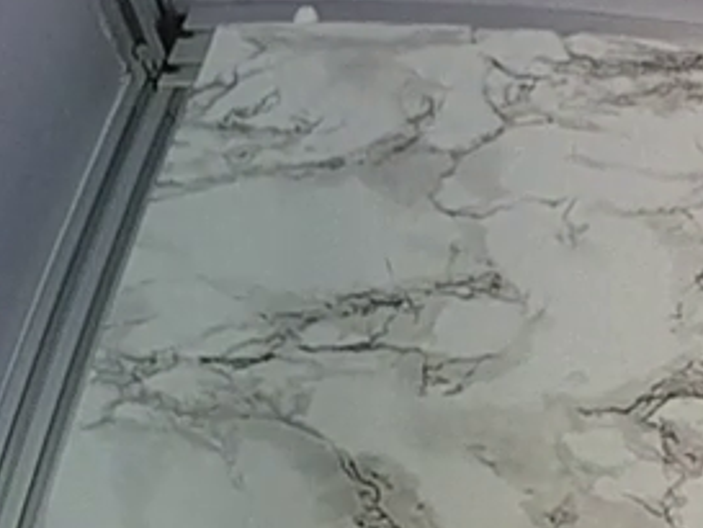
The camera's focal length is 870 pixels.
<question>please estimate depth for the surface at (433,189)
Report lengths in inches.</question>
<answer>15.0 in.</answer>
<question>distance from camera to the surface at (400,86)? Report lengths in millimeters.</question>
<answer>422 mm.</answer>
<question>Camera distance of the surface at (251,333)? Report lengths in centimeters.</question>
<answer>35.1 cm.</answer>
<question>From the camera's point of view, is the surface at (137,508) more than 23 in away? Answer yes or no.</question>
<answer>No.</answer>
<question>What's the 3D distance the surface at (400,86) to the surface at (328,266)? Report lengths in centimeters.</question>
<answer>11.1 cm.</answer>
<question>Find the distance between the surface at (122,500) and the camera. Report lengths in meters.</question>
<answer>0.316 m.</answer>
